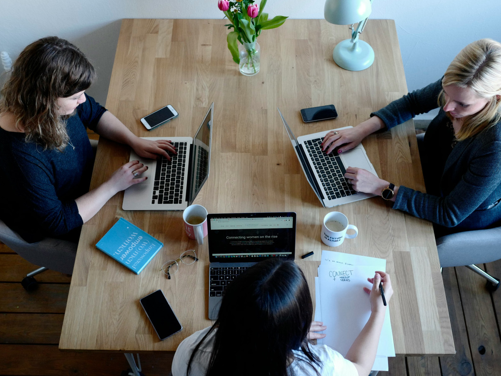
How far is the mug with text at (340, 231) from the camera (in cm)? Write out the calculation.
Opposite edges: (321, 229), (358, 229)
Physical span ≈ 11.5 cm
Span in the image = 358 - 321 = 37 px
Focal length ≈ 500 px
Depth = focal length · physical span / span in the image = 500 · 11.5 / 37 = 155.4 cm
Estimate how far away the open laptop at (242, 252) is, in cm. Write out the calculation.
Opposite edges: (216, 213), (216, 319)
Physical span ≈ 32.0 cm
Span in the image = 319 - 213 = 106 px
Depth = focal length · physical span / span in the image = 500 · 32.0 / 106 = 150.9 cm
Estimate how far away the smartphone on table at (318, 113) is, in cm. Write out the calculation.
Opposite edges: (301, 116), (336, 110)
Physical span ≈ 13.3 cm
Span in the image = √((336 - 301)² + (116 - 110)²) = 36 px
Depth = focal length · physical span / span in the image = 500 · 13.3 / 36 = 184.7 cm
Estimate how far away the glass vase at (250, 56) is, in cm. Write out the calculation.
Opposite edges: (249, 43), (249, 75)
Physical span ≈ 13.2 cm
Span in the image = 75 - 43 = 32 px
Depth = focal length · physical span / span in the image = 500 · 13.2 / 32 = 206.2 cm
